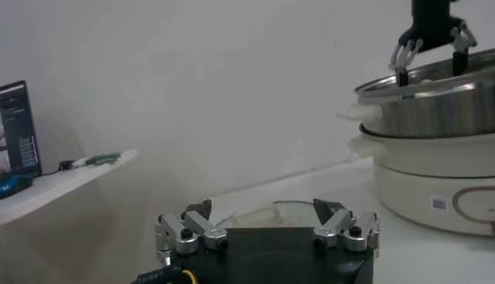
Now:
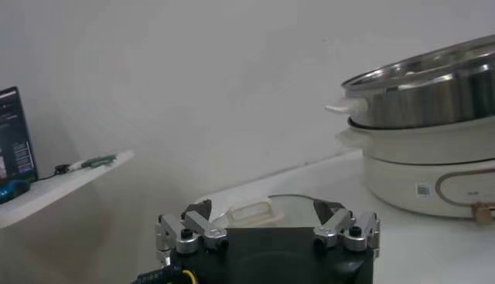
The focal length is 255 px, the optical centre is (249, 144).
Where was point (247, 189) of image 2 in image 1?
[252, 193]
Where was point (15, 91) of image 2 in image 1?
[23, 85]
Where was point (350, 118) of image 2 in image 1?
[362, 125]
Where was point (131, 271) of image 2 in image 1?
[131, 271]
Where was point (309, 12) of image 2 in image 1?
[322, 16]
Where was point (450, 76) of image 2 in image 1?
[472, 86]
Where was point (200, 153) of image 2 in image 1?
[205, 155]
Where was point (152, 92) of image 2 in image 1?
[160, 92]
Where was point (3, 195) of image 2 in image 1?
[5, 190]
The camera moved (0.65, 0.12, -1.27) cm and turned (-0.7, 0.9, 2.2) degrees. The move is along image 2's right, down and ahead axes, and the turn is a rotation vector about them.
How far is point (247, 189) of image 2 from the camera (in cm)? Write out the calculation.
Same point in image 1: (252, 193)
Lens distortion: small
Without the rotation = (252, 193) rotated by (0.7, -0.9, -2.2) degrees = (250, 190)
Shift in x = 250 − 247 = 3 px, too small to triangulate
Depth by eye ≈ 70.8 cm
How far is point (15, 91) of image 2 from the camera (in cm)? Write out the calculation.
Same point in image 1: (23, 85)
Lens distortion: small
Without the rotation = (23, 85) rotated by (0.7, -0.9, -2.2) degrees = (13, 90)
Shift in x = 13 − 15 = -2 px, too small to triangulate
Depth by eye ≈ 64.9 cm
